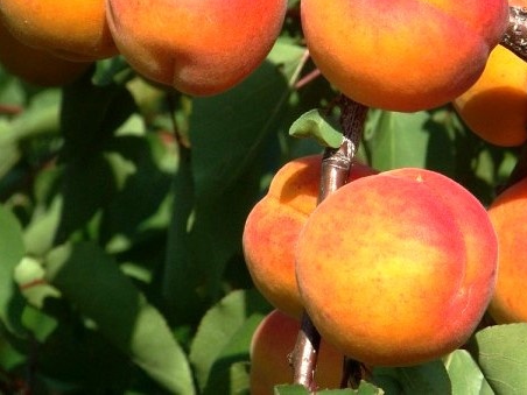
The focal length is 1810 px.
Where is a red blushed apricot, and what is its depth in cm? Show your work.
Position in the image: (401, 11)
Opposite edges: (303, 1), (506, 22)
Span in pixels = √((506 - 303)² + (22 - 1)²) = 204 px
Real span ≈ 4.7 cm
Distance = focal length · real span / span in pixels = 1810 · 4.7 / 204 = 41.7 cm
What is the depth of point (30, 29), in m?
0.45
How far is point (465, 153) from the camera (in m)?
0.60
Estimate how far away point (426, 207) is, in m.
0.40
